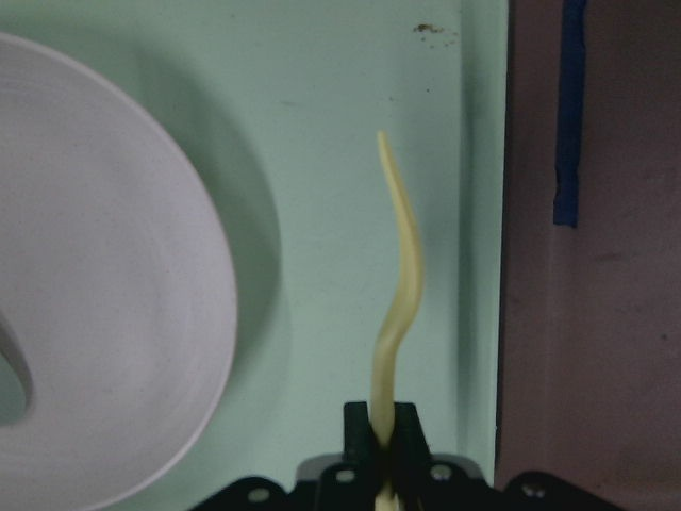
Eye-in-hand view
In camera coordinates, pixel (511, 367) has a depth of 8.8 inches.
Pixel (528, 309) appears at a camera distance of 8.6 inches.
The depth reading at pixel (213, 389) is 8.1 inches.
